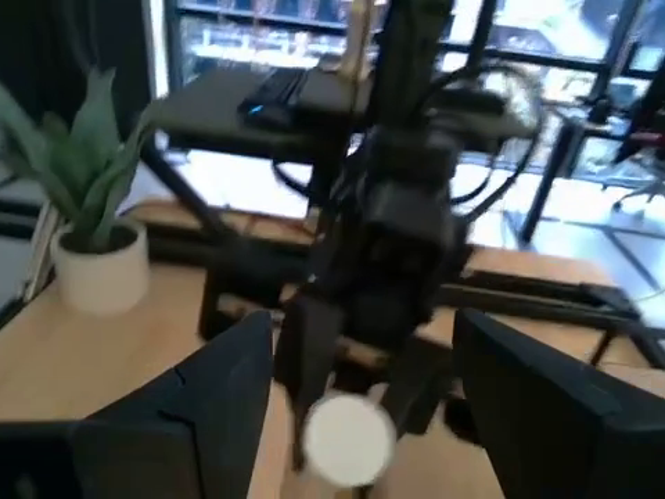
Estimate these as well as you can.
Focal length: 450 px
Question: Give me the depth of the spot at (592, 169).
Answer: 332.9 cm

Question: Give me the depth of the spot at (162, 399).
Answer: 6.3 cm

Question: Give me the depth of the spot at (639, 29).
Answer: 301.9 cm

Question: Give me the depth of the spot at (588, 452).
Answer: 6.1 cm

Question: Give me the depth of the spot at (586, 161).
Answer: 332.1 cm

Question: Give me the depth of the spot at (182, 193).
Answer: 54.1 cm

